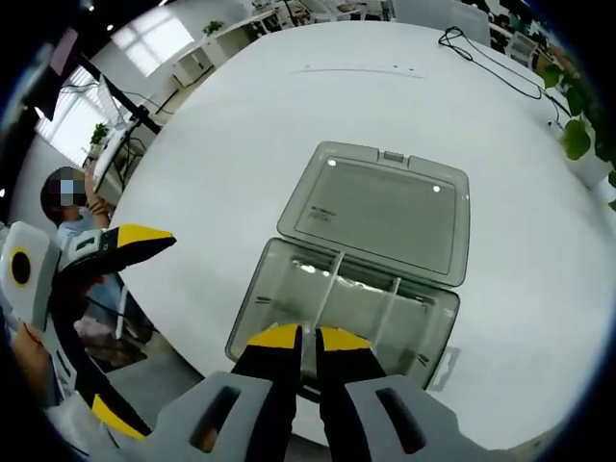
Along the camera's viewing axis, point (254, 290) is 16cm out.
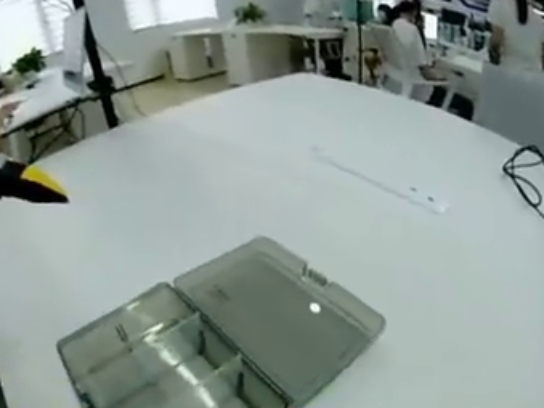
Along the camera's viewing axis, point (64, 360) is 21cm out.
